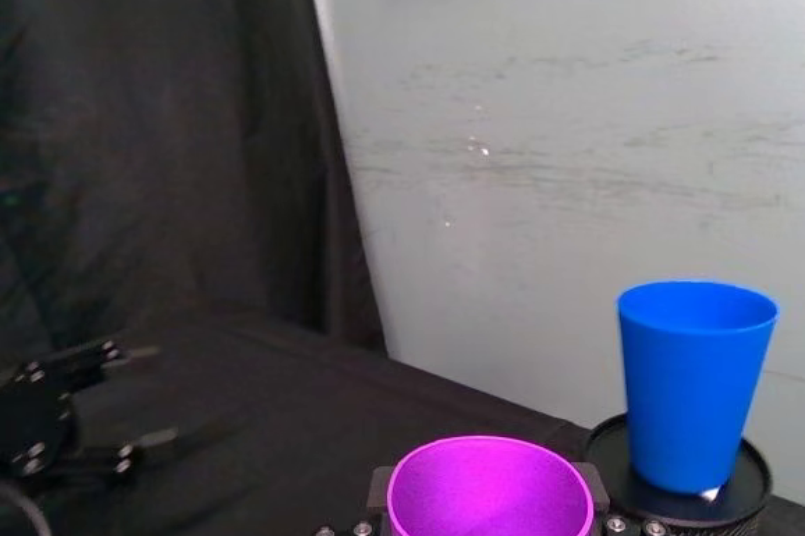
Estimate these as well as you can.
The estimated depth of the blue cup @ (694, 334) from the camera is 8.0 in.
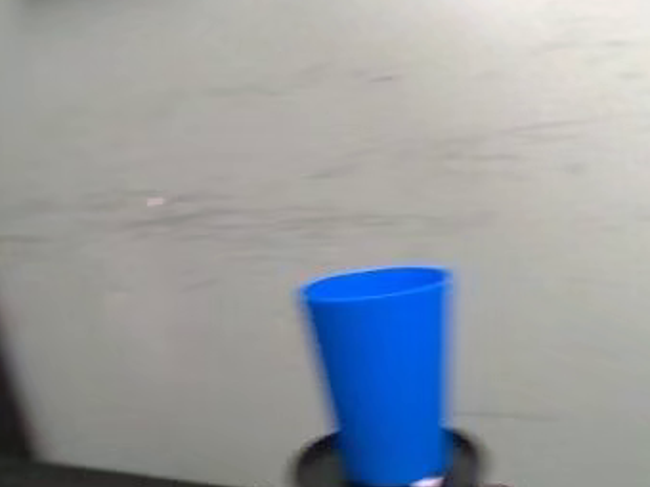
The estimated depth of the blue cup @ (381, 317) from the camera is 11.2 in.
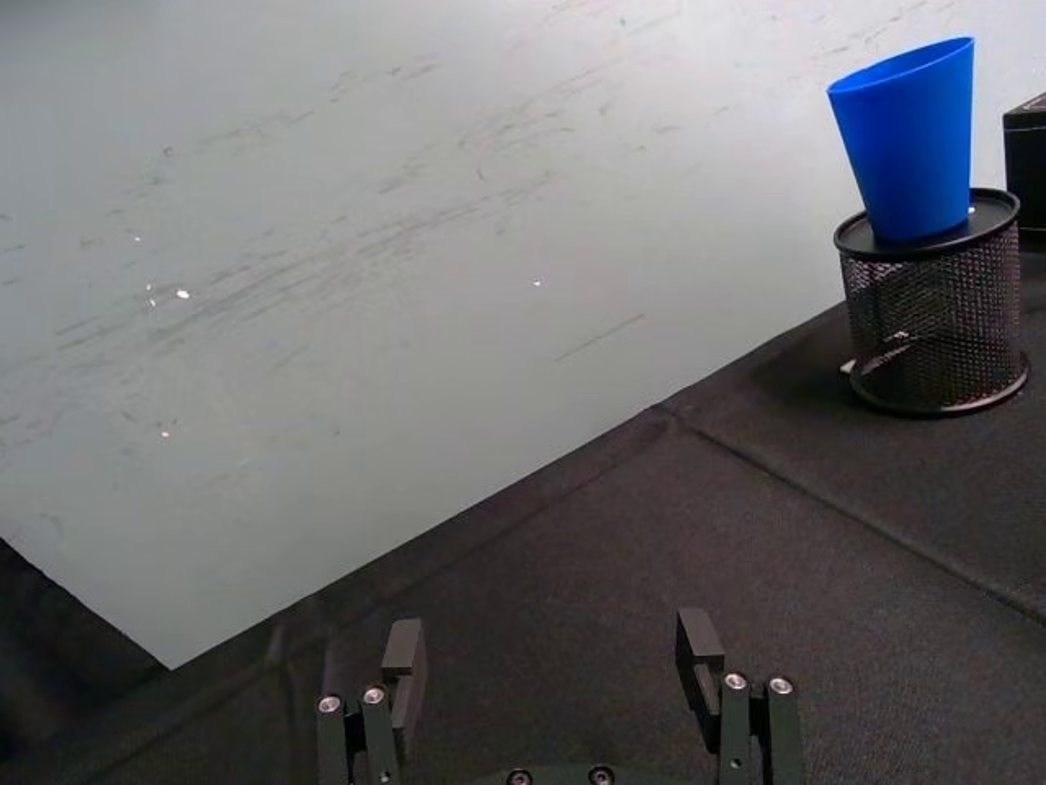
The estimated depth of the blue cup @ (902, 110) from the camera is 11.5 in.
